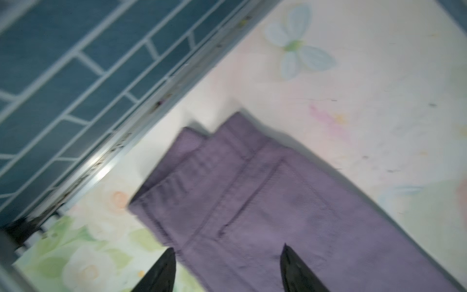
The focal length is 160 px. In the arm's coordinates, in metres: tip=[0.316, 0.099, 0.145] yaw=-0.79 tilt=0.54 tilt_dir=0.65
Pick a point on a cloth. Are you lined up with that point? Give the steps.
Cloth: at (242, 198)
Spot straight below the gripper: (219, 205)
Gap right in the image ≈ 0.032 m
Gap up in the image ≈ 0.007 m
Image right, in the arm's axes = (cos(yaw), sin(yaw)) = (cos(-0.79), sin(-0.79)) = (0.704, -0.710)
Image up, in the arm's axes = (-sin(yaw), cos(yaw)) = (0.710, 0.704)
Move = gap right * image right + gap up * image up = 0.032 * (0.704, -0.710) + 0.007 * (0.710, 0.704) = (0.027, -0.018) m
Target = tip + move = (0.316, 0.099) + (0.027, -0.018) = (0.343, 0.081) m
Length of the move = sqrt(0.027^2 + (-0.018)^2) = 0.032 m
Lined up (within 0.02 m)? 0.032 >= 0.02, so no
